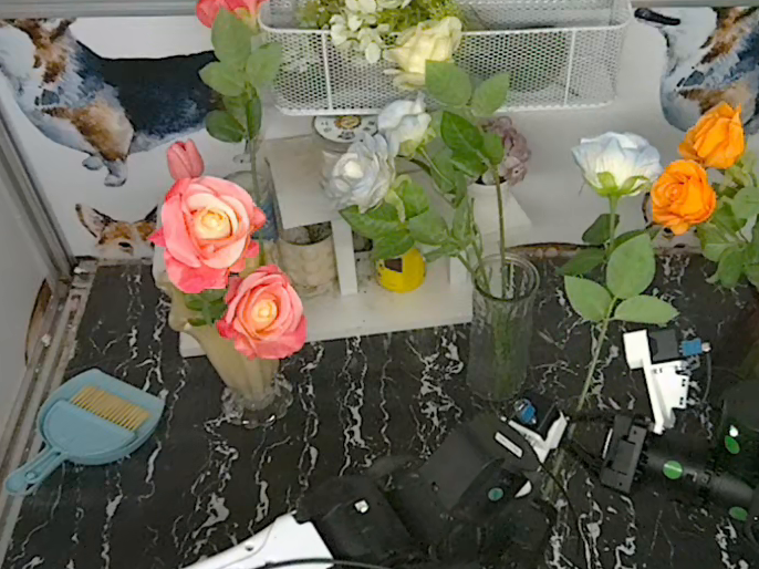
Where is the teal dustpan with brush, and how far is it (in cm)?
(92, 417), 104.6 cm
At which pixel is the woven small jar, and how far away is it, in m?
(308, 252), 1.136 m
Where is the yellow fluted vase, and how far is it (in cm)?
(255, 396), 104.0 cm
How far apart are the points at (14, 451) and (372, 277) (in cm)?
52.6
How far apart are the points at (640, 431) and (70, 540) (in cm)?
67.0
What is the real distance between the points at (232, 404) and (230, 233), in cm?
47.2
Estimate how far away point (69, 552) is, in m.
0.950
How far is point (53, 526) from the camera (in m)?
0.973
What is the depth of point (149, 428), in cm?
105.0
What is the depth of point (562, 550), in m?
0.940
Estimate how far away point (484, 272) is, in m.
0.962
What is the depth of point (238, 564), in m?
0.497
